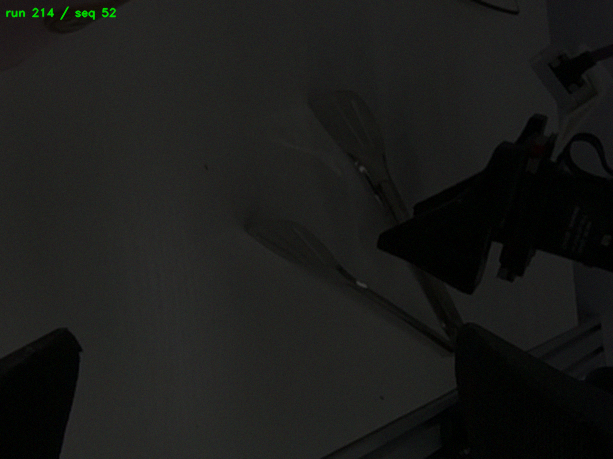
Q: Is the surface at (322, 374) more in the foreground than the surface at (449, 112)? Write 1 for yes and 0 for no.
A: 1
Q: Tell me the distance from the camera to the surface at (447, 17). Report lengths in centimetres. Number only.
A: 61.5
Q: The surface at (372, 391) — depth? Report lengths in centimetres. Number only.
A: 49.8
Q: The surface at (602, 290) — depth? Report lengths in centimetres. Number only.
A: 87.0
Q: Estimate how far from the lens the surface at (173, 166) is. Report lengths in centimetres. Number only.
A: 37.3
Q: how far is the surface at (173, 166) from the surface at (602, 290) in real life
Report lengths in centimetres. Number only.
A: 69.1
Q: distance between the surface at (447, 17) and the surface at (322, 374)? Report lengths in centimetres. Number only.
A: 36.0
